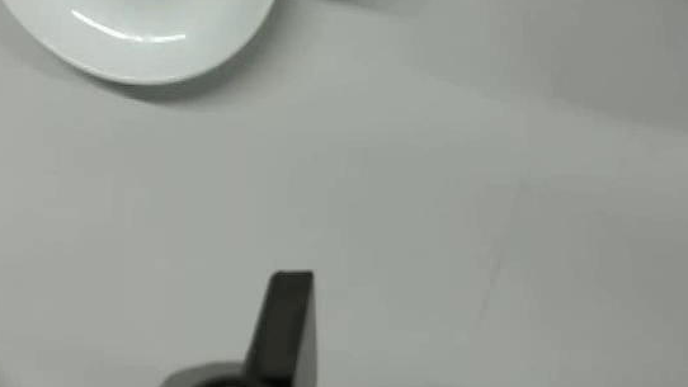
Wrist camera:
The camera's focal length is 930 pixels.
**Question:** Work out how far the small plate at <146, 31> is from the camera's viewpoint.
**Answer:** 38.4 cm.

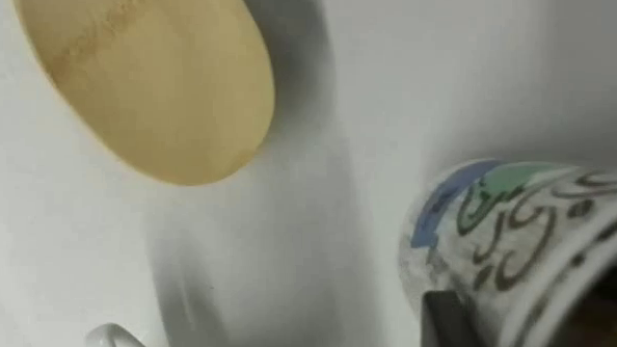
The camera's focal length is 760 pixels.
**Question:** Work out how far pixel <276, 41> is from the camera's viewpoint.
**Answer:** 25.7 cm.

